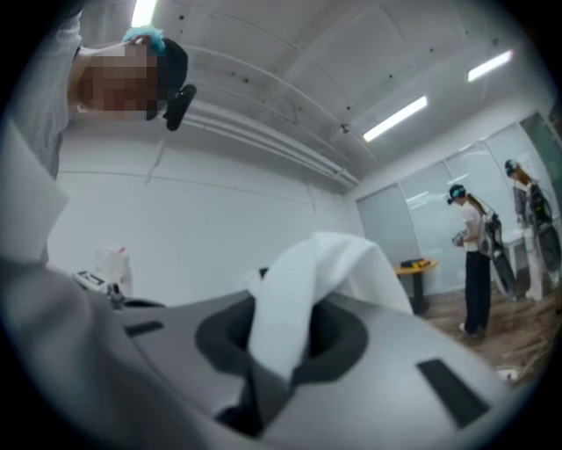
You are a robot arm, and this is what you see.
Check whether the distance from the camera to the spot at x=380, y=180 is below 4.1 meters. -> Yes.
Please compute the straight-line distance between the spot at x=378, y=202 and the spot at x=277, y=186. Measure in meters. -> 2.29
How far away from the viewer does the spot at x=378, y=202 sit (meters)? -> 2.59
